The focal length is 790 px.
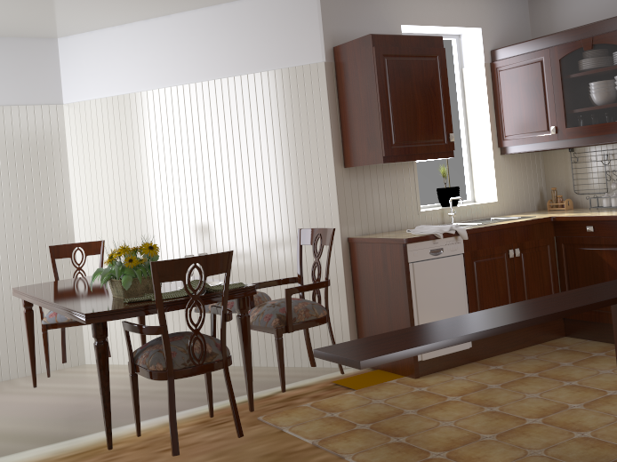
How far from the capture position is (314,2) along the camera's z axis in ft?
16.2

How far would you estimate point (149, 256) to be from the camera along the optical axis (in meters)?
3.56

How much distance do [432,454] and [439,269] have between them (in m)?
1.50

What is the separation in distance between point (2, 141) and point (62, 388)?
1.82m

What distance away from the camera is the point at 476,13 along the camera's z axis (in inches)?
219

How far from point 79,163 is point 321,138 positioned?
6.64 ft

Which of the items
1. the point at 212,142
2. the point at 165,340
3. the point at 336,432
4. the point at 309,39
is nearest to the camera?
the point at 165,340

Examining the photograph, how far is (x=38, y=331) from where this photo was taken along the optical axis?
5.93 meters

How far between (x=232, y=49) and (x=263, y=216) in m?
1.14

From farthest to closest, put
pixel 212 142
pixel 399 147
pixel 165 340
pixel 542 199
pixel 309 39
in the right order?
pixel 542 199, pixel 212 142, pixel 309 39, pixel 399 147, pixel 165 340

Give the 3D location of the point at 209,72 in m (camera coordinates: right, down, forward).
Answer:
(-0.68, -1.08, 5.36)

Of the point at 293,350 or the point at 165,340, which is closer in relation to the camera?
the point at 165,340

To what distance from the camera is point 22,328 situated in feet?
19.3

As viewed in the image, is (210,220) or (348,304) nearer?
(348,304)

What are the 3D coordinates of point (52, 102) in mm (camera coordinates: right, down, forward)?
(-1908, -963, 5956)

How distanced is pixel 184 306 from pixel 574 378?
219cm

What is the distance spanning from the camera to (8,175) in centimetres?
581

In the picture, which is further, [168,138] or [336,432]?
[168,138]

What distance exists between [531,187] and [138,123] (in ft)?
9.62

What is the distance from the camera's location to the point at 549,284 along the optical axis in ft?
16.8

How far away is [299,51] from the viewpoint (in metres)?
5.02

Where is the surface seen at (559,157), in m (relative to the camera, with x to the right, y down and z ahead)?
(1.88, -0.55, 5.76)

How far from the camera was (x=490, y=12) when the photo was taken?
5641 mm
